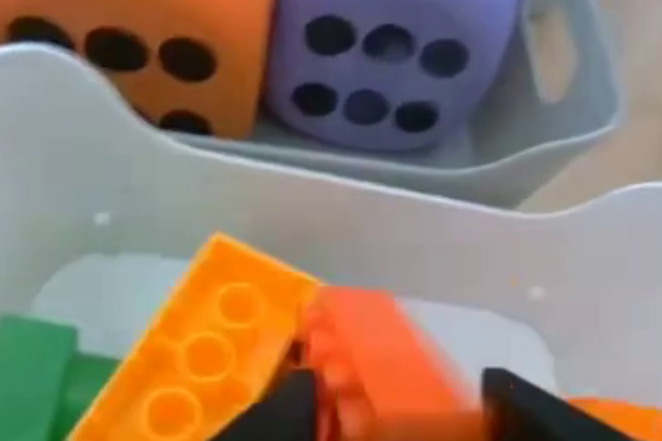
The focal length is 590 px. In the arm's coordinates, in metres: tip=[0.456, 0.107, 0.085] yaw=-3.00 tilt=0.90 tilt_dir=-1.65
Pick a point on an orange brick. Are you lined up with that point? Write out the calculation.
Orange brick: at (380, 434)
Spot straight below the gripper: (395, 387)
Gap right in the image: about -0.007 m
Gap up in the image: about -0.012 m
Image right, in the arm's axes = (cos(yaw), sin(yaw)) = (cos(-3.00), sin(-3.00)) = (-0.990, -0.141)
Image up, in the arm's axes = (-sin(yaw), cos(yaw)) = (0.141, -0.990)
Move = gap right * image right + gap up * image up = -0.007 * (-0.990, -0.141) + (-0.012) * (0.141, -0.990) = (0.005, 0.013) m
Goal = tip + move = (0.456, 0.107) + (0.005, 0.013) = (0.461, 0.120) m
Length of the move = sqrt(0.005^2 + 0.013^2) = 0.014 m
Lined up (within 0.02 m)? 0.014 < 0.02, so yes
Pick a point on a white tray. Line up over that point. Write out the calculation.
White tray: at (26, 152)
Spot straight below the gripper: (395, 387)
Gap right in the image: about -0.082 m
Gap up in the image: about 0.059 m
Image right, in the arm's axes = (cos(yaw), sin(yaw)) = (cos(-3.00), sin(-3.00)) = (-0.990, -0.141)
Image up, in the arm's axes = (-sin(yaw), cos(yaw)) = (0.141, -0.990)
Move = gap right * image right + gap up * image up = -0.082 * (-0.990, -0.141) + 0.059 * (0.141, -0.990) = (0.089, -0.047) m
Goal = tip + move = (0.456, 0.107) + (0.089, -0.047) = (0.545, 0.060) m
Length of the move = sqrt(0.089^2 + (-0.047)^2) = 0.101 m
Lined up before moving (within 0.02 m)? 0.101 >= 0.02, so no
